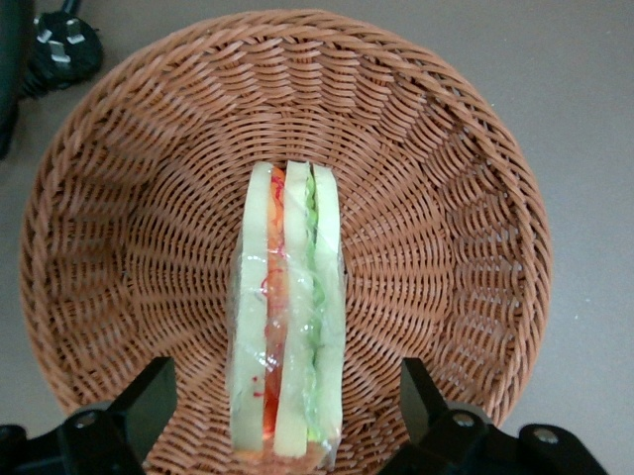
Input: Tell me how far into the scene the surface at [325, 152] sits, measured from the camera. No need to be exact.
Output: Roughly 9 inches.
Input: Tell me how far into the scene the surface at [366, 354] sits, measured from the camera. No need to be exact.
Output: Roughly 10 inches.
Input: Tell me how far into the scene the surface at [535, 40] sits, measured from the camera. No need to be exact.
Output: Roughly 10 inches.
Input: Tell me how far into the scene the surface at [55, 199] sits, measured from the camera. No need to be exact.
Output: Roughly 8 inches.
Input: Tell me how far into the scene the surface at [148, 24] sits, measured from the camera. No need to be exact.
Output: Roughly 10 inches.
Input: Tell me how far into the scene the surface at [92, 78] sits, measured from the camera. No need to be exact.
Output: Roughly 10 inches.
